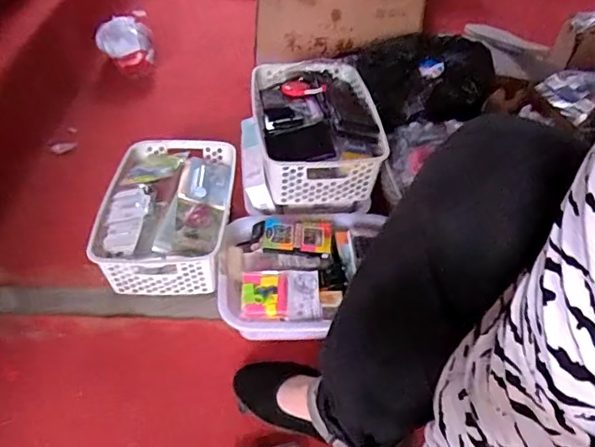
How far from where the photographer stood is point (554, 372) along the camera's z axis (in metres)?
0.234

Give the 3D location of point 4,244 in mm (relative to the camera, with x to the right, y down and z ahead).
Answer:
(-530, 39, 902)

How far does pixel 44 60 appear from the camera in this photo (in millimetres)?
1055

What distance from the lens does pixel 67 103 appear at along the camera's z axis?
1142 mm

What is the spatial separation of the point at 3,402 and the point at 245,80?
36.56 inches

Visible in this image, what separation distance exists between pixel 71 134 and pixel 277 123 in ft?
1.744

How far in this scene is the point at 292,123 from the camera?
30.97 inches

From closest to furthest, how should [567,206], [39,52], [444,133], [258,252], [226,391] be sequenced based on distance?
[567,206] < [226,391] < [258,252] < [444,133] < [39,52]

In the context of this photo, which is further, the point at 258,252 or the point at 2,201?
the point at 2,201

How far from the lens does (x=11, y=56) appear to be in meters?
1.009

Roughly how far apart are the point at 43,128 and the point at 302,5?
62.9 cm

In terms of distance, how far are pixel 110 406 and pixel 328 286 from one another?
1.091 ft

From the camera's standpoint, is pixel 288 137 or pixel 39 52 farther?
pixel 39 52

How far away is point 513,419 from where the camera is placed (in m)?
0.265

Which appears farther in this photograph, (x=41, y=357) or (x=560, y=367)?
(x=41, y=357)

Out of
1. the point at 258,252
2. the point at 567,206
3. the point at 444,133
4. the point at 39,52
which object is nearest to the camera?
the point at 567,206

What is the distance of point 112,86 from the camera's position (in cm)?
121.8

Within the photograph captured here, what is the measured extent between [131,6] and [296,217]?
4.455ft

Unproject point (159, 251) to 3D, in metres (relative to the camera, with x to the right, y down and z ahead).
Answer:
(-0.201, 0.041, 0.724)

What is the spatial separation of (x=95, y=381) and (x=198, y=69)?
0.863 meters

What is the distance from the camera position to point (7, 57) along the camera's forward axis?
3.309ft

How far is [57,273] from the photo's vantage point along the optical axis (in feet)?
2.716

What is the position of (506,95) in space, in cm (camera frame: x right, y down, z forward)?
(39.5, -24.2, 94.2)
